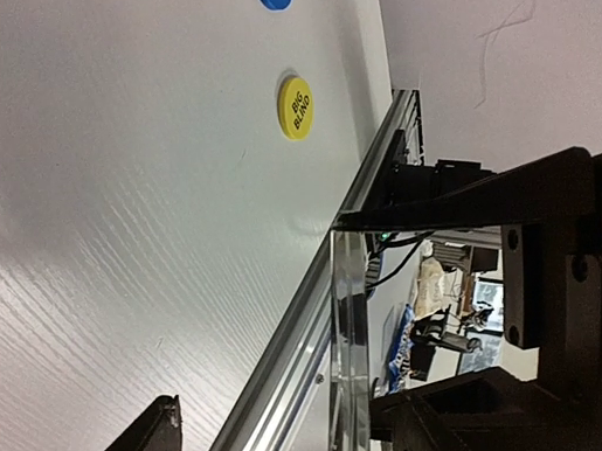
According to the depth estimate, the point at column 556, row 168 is 9.6 cm from the camera.
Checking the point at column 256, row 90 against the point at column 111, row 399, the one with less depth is the point at column 111, row 399.
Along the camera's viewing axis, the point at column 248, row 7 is 23.3 cm out.
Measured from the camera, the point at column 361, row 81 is 44.2 cm away.
